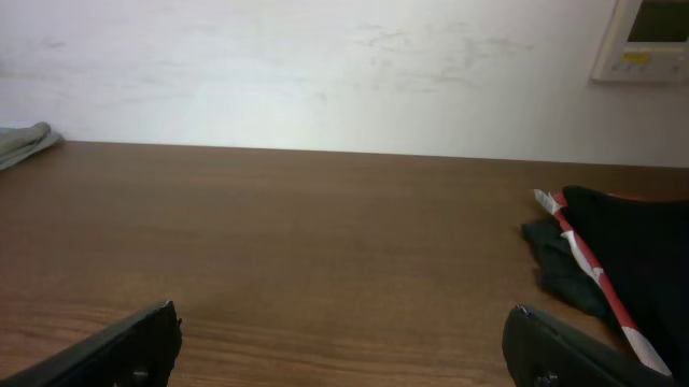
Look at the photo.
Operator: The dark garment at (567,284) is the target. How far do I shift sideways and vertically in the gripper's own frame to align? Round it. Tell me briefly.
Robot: Move 9 inches right and 6 inches down.
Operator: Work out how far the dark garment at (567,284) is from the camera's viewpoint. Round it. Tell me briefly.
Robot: I'd estimate 13 inches.
